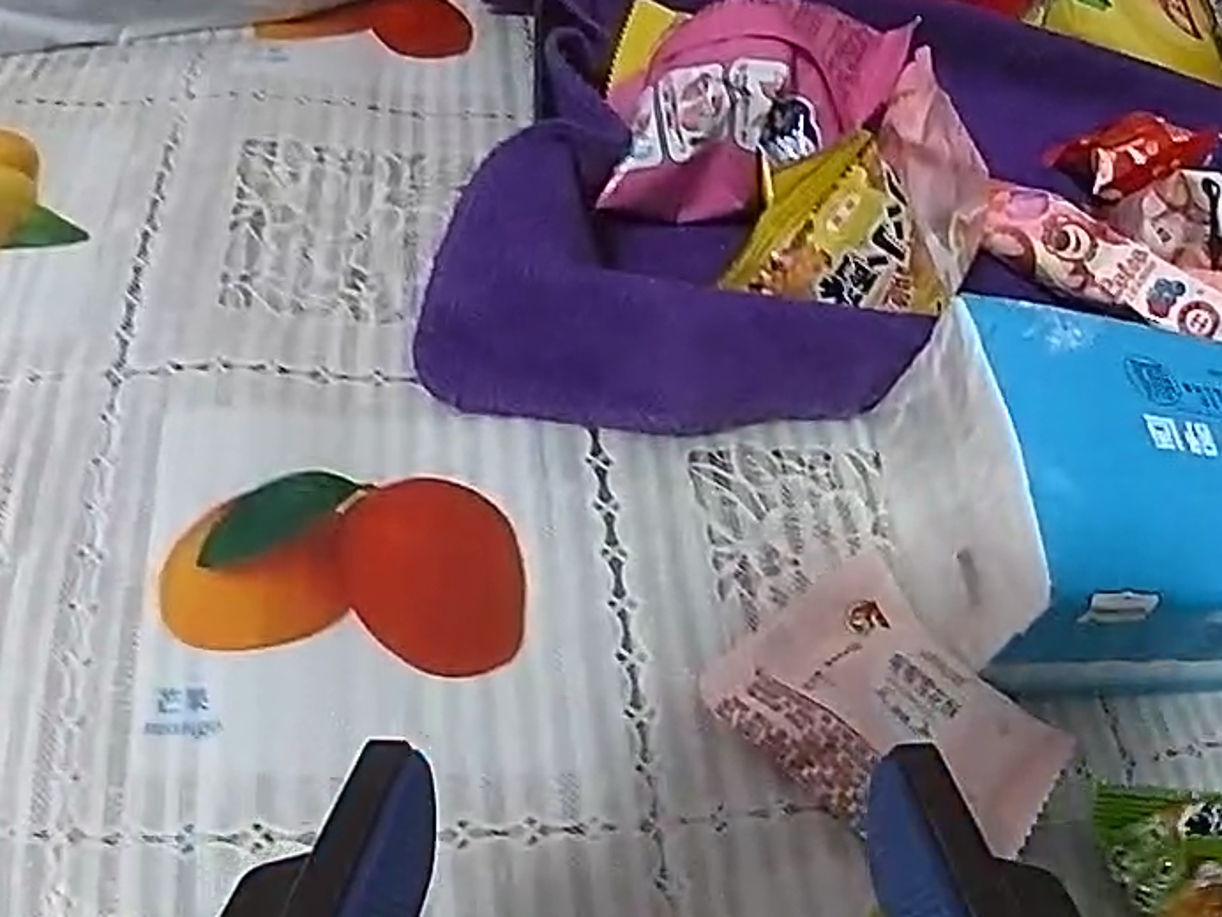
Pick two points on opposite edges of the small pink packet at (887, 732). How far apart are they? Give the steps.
True size ≈ 4.3 cm
Edges: (823, 801), (956, 659)
Apparent size = sqrt((956 - 823)^2 + (801 - 659)^2) = 195 px
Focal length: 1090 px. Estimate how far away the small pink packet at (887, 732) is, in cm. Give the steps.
Depth = focal length * true size / apparent size = 1090 * 4.3 / 195 = 24.0 cm
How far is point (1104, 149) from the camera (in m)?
0.364
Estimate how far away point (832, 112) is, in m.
0.301
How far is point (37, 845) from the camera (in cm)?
18.2
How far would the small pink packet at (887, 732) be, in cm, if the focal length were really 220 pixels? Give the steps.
Depth = focal length * true size / apparent size = 220 * 4.3 / 195 = 4.9 cm
